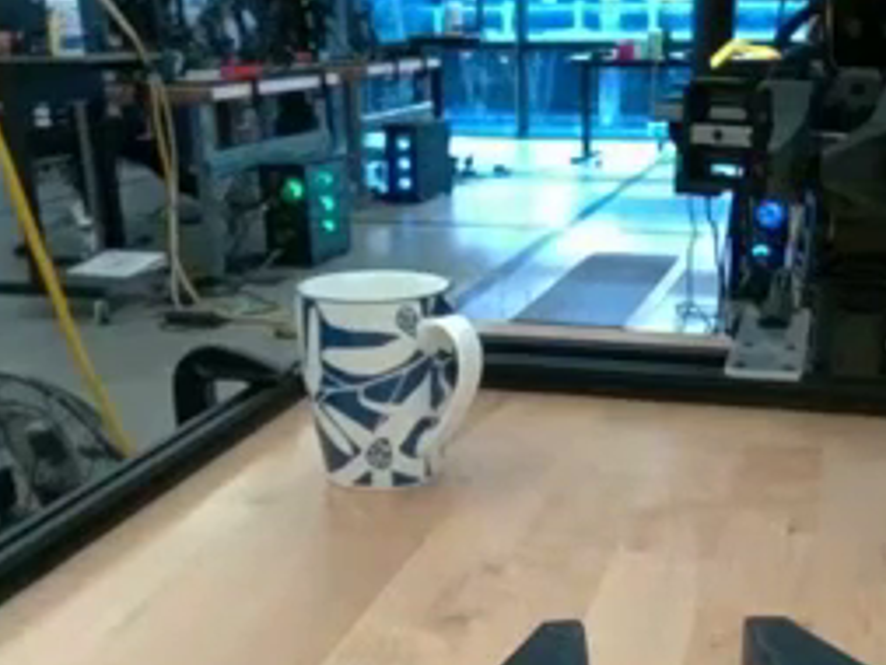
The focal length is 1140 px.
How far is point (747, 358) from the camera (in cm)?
80.5
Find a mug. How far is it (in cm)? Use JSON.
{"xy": [390, 351], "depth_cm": 59.3}
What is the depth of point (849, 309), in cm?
73.8
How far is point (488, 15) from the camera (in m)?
4.773
